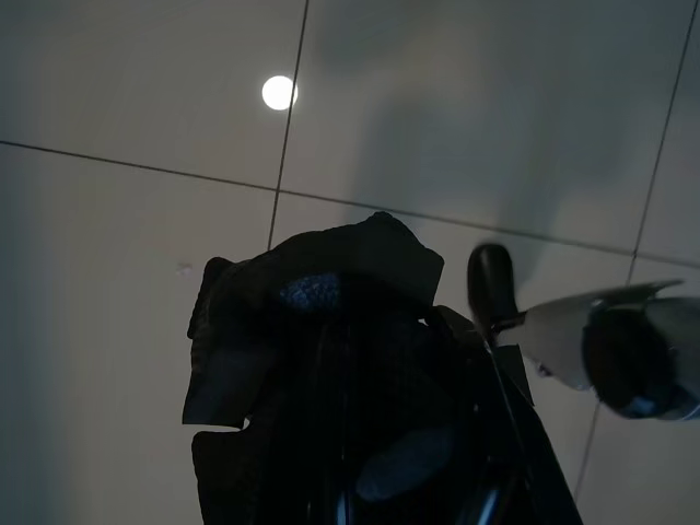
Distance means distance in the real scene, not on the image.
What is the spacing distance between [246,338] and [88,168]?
2.118 ft

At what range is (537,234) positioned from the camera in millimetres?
704

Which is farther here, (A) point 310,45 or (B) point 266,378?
(A) point 310,45

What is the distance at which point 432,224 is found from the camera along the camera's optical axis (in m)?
0.687

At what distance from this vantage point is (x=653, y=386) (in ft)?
1.067

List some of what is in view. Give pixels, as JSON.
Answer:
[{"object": "pale floor tiles", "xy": [131, 273]}]

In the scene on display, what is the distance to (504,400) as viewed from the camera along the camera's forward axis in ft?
0.262

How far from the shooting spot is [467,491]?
0.073 metres

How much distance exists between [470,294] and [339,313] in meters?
0.621

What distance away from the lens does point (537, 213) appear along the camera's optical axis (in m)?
0.700

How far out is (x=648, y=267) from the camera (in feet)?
2.430

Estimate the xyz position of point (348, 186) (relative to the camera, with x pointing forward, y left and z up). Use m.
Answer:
(0.669, 0.009, 0.113)

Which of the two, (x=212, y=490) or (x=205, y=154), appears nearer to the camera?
(x=212, y=490)

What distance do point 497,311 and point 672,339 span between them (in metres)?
0.348

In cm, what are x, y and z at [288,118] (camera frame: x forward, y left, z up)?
(64.9, 9.6, 20.9)

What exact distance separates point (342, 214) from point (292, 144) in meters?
0.126

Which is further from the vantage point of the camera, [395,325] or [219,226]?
[219,226]

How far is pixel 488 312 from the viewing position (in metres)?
0.678
